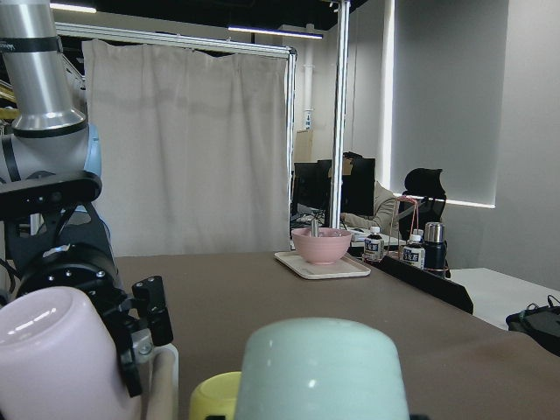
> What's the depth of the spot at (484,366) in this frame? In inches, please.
Depth: 25.3 in.
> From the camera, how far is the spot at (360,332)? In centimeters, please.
That's 13.5 cm.
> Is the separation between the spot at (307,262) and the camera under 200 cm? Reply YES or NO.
YES
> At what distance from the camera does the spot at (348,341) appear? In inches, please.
5.1 in or so.
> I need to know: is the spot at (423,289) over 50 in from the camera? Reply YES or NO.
NO
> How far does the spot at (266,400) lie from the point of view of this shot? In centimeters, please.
I'd estimate 12.4 cm.
